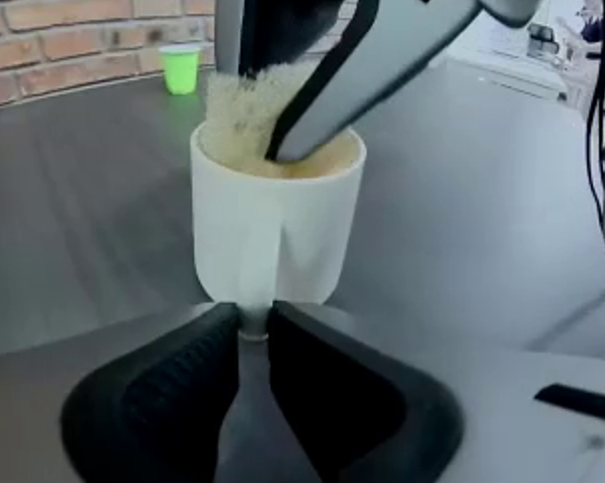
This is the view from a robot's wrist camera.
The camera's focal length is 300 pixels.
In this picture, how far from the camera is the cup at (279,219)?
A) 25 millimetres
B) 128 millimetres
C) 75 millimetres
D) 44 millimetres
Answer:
B
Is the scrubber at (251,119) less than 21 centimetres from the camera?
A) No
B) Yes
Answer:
B
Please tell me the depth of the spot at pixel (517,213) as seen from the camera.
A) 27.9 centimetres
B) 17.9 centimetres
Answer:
A
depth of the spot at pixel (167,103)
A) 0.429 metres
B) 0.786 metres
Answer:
A
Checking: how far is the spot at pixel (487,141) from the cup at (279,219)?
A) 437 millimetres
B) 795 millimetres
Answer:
A
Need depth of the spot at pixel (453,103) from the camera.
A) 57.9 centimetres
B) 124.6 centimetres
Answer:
A
